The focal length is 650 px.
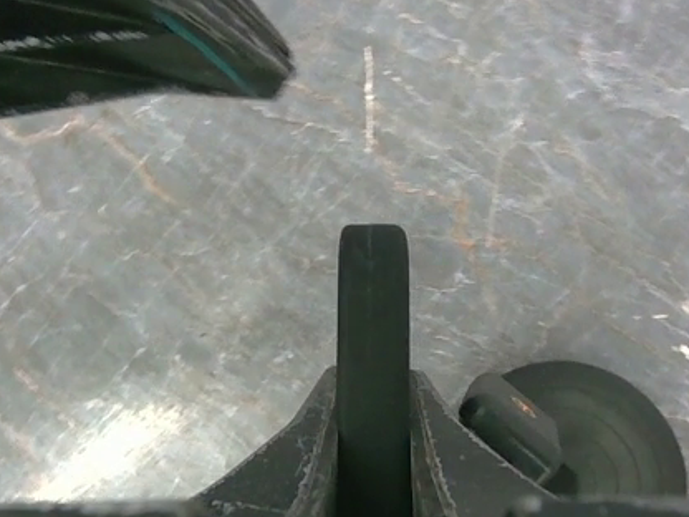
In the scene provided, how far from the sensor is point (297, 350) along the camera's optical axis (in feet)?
1.149

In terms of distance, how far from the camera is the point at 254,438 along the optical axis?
0.338 metres

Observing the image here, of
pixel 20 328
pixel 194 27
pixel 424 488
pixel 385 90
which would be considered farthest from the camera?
pixel 385 90

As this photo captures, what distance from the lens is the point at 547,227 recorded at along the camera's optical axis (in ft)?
1.193

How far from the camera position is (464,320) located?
351mm

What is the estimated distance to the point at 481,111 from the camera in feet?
1.266

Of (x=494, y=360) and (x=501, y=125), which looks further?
(x=501, y=125)

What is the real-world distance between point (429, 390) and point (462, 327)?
0.753 feet

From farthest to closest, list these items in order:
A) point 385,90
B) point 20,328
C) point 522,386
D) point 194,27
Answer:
point 385,90, point 20,328, point 522,386, point 194,27

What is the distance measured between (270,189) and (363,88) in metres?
0.084

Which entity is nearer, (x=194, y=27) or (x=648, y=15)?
(x=194, y=27)

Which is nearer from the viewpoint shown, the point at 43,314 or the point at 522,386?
the point at 522,386

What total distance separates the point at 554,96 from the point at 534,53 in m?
0.031

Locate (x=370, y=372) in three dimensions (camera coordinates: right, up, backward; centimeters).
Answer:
(0.4, -1.9, -10.7)

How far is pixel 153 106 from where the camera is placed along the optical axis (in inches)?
15.56

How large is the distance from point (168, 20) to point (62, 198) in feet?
0.928

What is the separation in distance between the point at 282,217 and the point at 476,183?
4.45 inches

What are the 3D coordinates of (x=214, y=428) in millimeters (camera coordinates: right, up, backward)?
(-68, -89, -340)

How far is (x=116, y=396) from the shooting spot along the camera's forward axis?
1.139ft

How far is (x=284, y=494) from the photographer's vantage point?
0.261ft

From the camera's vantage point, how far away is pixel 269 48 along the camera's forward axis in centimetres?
15.2

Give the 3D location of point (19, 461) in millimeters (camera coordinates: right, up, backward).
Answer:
(-169, -106, -340)

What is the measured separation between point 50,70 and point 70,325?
0.833 ft
